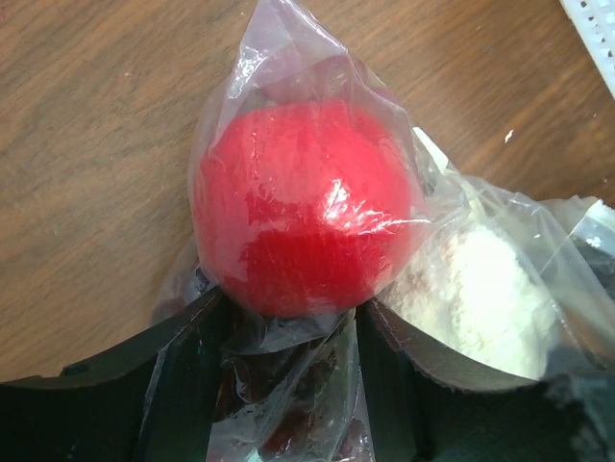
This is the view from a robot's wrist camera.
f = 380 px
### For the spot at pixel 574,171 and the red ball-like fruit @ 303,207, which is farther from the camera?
spot at pixel 574,171

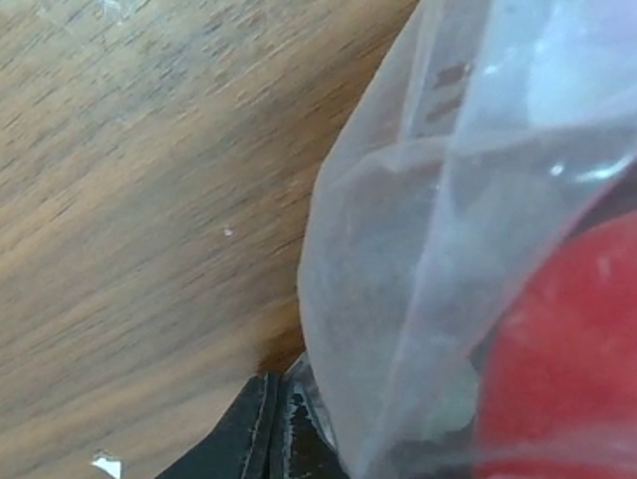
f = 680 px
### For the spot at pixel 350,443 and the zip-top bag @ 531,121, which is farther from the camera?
spot at pixel 350,443

